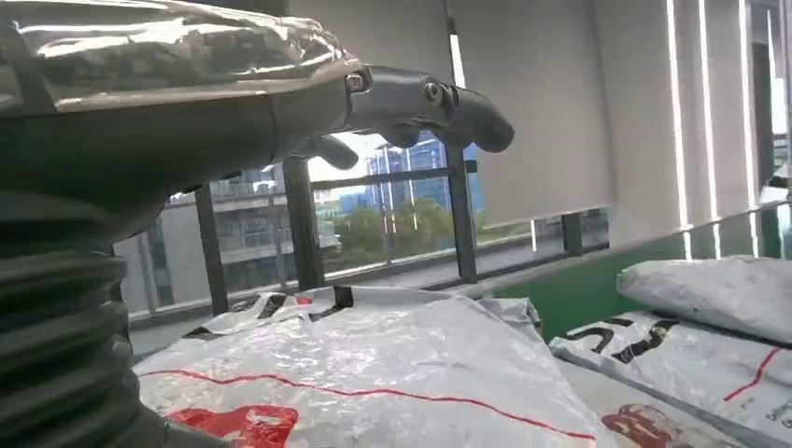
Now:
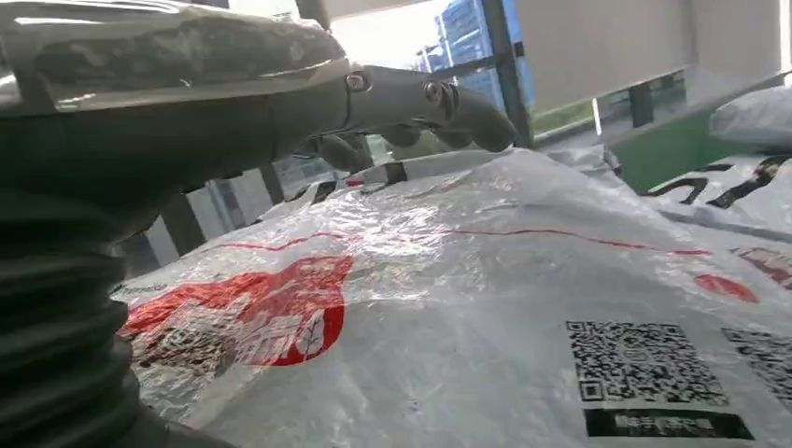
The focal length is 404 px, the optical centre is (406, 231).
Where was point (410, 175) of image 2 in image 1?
[356, 303]
